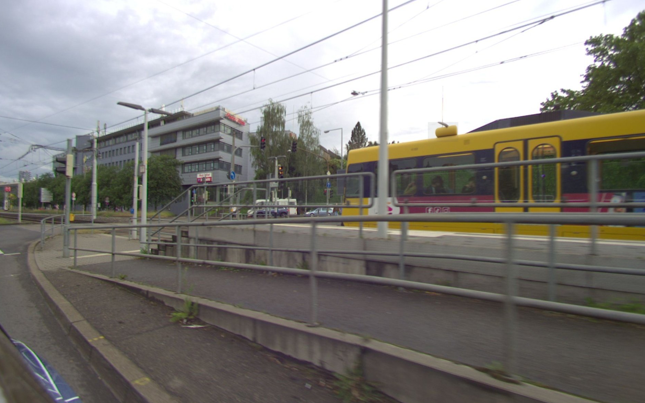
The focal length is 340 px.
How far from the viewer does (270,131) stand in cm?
5652

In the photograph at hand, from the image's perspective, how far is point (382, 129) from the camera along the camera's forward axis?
459 centimetres

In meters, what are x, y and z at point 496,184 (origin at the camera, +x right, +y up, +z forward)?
(4.47, 0.44, 8.90)

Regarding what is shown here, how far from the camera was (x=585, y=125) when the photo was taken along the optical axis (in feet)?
25.4

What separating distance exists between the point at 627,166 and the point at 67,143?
44.9 ft

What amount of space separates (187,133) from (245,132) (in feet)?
40.9

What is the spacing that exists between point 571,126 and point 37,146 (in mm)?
42838

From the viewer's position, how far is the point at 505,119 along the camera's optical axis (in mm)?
9172

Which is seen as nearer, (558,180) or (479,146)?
(558,180)

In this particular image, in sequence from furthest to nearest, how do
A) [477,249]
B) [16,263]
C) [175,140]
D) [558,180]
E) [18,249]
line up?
1. [175,140]
2. [18,249]
3. [16,263]
4. [558,180]
5. [477,249]

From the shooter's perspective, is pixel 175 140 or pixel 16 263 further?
pixel 175 140

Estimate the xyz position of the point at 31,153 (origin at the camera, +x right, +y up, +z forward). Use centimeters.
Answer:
(-2973, 480, 3427)

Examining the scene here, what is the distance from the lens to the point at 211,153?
65.0 metres

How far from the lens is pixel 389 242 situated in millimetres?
4373

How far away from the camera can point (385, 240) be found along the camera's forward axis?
14.6ft

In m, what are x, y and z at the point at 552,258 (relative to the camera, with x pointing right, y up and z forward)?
(2.17, -0.53, 3.28)

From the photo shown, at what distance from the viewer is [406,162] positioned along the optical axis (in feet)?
42.7

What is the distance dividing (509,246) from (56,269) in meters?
9.04

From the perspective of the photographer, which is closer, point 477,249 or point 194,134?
point 477,249

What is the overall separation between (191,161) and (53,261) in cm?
6445

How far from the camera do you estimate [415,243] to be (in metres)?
4.16

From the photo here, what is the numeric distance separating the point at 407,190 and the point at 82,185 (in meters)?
82.6

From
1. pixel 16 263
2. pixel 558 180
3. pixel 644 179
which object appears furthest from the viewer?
pixel 16 263
